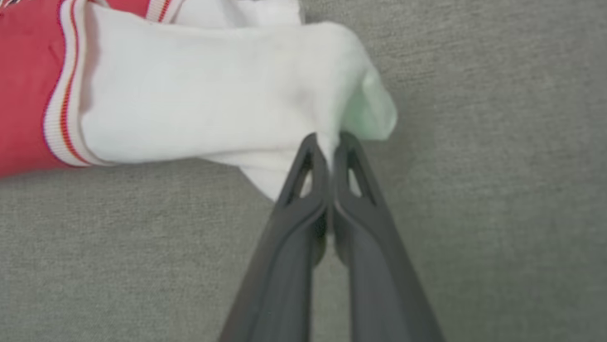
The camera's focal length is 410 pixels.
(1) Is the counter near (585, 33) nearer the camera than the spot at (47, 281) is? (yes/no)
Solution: yes
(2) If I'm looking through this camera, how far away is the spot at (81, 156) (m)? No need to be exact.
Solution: Roughly 0.16 m.
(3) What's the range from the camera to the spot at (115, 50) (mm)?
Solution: Close to 150 mm.
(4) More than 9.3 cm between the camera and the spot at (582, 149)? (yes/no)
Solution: yes
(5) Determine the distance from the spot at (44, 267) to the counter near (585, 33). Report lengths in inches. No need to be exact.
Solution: I get 9 in.
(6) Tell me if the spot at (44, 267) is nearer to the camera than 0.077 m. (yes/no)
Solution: no
